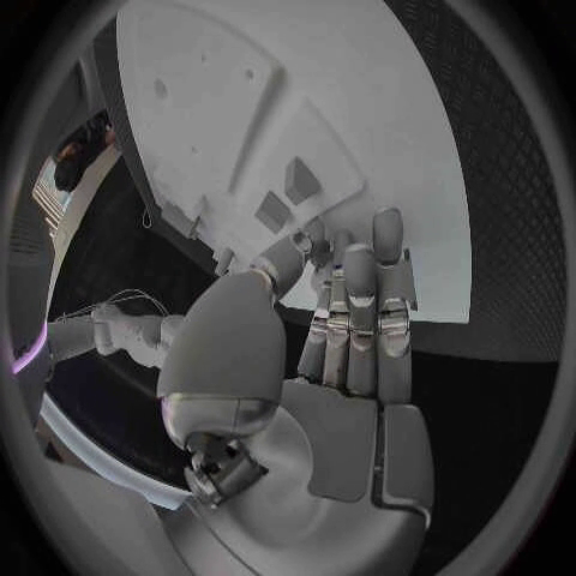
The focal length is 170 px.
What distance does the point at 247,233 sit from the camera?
0.190 m

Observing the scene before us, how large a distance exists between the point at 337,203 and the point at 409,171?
5.1 cm

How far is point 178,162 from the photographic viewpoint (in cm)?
13.2

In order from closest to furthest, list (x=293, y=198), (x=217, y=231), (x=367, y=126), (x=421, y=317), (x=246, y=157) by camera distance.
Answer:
1. (x=367, y=126)
2. (x=293, y=198)
3. (x=246, y=157)
4. (x=421, y=317)
5. (x=217, y=231)

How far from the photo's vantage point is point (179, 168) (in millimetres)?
139

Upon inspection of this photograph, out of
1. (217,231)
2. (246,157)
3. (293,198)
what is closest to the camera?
(293,198)

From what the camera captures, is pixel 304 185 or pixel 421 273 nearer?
pixel 304 185

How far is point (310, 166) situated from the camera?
0.083 meters

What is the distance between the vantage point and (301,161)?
0.272 ft

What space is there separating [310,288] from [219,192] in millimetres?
162

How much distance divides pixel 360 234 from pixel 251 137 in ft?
0.320

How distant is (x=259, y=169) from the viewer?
3.93 inches

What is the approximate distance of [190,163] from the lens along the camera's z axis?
0.126 meters

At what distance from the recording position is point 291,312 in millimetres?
441

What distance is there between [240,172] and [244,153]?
24 millimetres

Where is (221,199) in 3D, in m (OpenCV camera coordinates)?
(-0.077, -0.079, 0.162)

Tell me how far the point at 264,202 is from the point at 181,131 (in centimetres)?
9.6

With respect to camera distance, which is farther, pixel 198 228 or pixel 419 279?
pixel 198 228

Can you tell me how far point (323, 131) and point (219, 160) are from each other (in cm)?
8.9

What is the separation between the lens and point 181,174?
147mm

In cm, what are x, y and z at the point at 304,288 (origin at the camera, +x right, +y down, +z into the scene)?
(2.3, 0.2, 25.3)

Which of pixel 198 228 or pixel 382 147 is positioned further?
pixel 198 228

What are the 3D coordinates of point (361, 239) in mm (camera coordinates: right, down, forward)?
(57, -30, 118)
